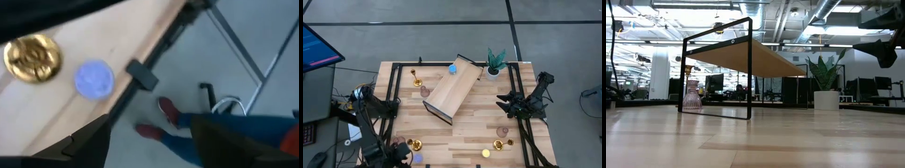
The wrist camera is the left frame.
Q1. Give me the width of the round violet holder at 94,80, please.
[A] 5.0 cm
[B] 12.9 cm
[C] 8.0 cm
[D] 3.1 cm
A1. [A]

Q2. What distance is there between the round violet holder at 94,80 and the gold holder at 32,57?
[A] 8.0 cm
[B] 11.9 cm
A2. [A]

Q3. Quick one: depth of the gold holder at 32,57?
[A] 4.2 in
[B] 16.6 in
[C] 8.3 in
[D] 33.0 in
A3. [C]

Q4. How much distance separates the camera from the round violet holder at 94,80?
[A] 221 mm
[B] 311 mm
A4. [A]

